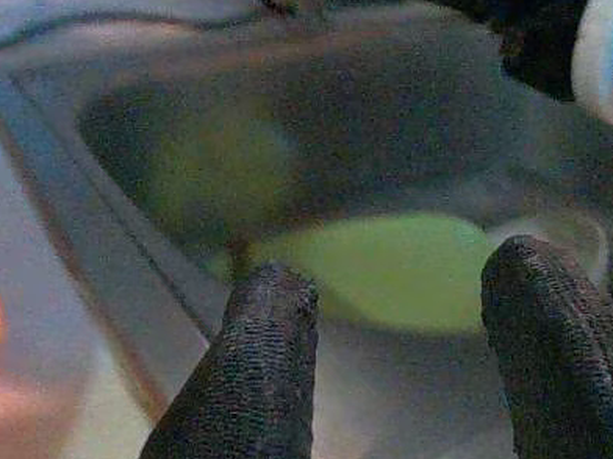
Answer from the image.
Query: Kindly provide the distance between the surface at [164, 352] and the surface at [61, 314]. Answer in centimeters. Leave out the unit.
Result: 4.1
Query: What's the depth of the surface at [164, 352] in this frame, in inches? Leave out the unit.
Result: 6.8
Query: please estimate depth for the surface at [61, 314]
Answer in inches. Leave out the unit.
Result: 7.6
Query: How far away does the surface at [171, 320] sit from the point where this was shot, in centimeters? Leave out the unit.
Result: 18.3
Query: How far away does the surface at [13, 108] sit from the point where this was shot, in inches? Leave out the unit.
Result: 14.2
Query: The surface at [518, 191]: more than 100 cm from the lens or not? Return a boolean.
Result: false
